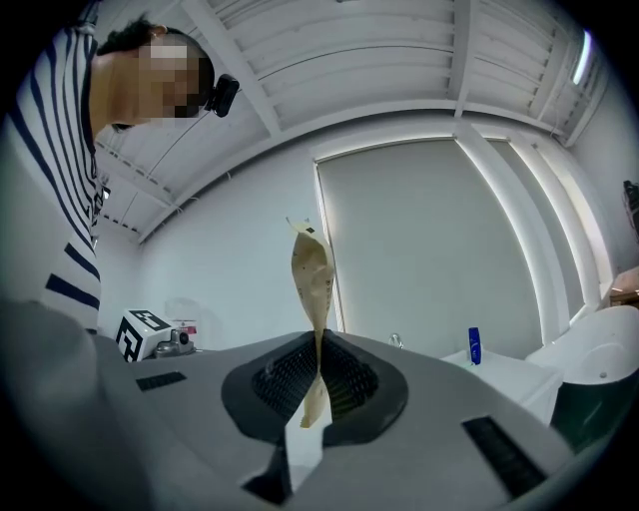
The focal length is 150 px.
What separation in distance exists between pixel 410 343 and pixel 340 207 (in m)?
1.012

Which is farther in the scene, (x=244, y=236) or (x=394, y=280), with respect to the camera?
(x=244, y=236)

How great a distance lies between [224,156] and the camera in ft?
4.005

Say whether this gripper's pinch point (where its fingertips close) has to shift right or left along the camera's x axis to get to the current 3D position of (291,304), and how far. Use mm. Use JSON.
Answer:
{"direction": "left", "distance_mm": 168}

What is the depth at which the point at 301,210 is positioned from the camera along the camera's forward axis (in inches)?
40.15

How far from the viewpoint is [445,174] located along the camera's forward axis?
956mm

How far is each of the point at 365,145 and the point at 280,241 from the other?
118.5cm

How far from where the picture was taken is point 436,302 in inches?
28.79

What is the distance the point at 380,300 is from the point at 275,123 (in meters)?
1.604

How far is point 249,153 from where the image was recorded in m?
1.188

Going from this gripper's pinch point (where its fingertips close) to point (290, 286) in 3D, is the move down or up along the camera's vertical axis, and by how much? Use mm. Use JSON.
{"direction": "down", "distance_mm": 123}

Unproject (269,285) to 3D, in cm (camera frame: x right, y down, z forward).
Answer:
(-32.5, 18.0, 87.7)

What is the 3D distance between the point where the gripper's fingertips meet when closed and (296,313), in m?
0.739

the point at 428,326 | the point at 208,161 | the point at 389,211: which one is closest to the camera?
the point at 428,326

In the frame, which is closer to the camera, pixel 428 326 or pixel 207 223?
pixel 428 326

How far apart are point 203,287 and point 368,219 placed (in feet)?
4.555

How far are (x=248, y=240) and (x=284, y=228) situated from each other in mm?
299

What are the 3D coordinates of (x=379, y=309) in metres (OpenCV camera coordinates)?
(0.332, 0.309, 0.809)

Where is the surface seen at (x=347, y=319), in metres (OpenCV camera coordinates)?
(0.150, 0.373, 0.835)

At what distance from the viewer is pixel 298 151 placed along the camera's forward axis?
4.075 feet

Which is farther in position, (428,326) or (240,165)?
(240,165)

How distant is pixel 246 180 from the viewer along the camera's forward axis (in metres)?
1.303

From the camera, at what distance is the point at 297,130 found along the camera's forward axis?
1092mm

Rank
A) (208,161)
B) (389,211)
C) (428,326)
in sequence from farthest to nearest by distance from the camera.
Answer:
(208,161) > (389,211) > (428,326)

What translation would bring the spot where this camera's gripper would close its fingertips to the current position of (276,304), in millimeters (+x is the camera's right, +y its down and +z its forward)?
(-261, 229, 720)

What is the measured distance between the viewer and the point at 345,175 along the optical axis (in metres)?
1.191

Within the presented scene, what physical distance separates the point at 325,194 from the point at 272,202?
1.436 ft
